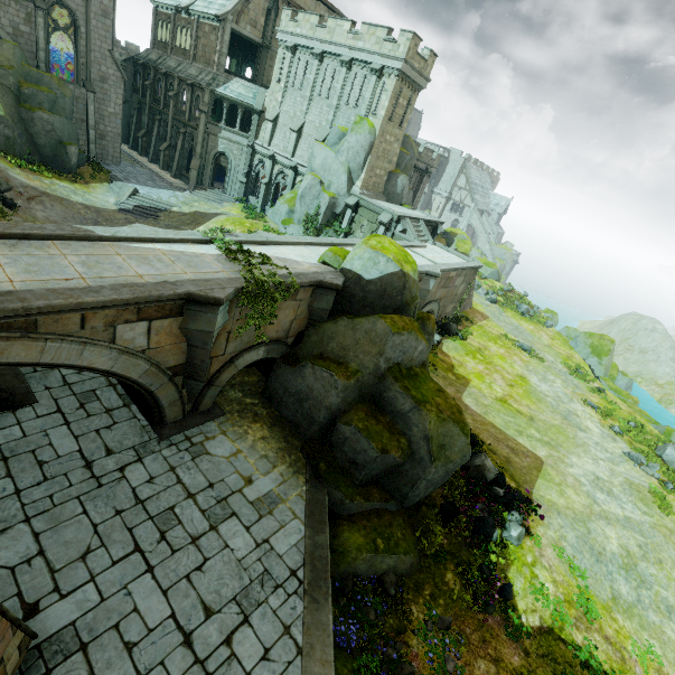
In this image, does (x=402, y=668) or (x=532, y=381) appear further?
(x=532, y=381)

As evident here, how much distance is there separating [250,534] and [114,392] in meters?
6.67

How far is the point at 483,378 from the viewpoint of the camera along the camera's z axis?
22010 millimetres

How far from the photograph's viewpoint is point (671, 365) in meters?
55.3

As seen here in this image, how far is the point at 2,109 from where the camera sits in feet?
80.9

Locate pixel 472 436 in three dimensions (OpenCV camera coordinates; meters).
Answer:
(5.89, 4.26, 15.54)

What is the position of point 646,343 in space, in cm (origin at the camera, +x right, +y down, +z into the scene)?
(5136, 87, 5897)

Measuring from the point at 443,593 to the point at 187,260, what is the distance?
13075 mm

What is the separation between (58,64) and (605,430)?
51.0 m

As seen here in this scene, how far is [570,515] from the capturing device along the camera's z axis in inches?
562

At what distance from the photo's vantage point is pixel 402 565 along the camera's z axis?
11236 millimetres

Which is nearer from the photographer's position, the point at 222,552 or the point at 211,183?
the point at 222,552

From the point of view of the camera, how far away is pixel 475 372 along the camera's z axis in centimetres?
2245

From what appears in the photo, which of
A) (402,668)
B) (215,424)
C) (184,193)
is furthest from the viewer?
(184,193)

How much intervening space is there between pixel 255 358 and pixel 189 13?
39.6 meters

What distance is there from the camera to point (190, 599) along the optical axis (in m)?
8.08

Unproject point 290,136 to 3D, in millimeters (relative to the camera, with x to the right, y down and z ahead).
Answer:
(-4182, -17999, 31773)

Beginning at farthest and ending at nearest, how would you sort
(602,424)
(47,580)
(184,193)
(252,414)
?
(184,193) > (602,424) > (252,414) > (47,580)

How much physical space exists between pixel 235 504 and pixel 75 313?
6.43 m

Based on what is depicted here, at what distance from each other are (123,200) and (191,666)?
31540mm

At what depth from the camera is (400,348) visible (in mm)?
12388

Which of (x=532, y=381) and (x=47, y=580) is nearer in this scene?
(x=47, y=580)

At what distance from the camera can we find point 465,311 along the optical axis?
3250cm
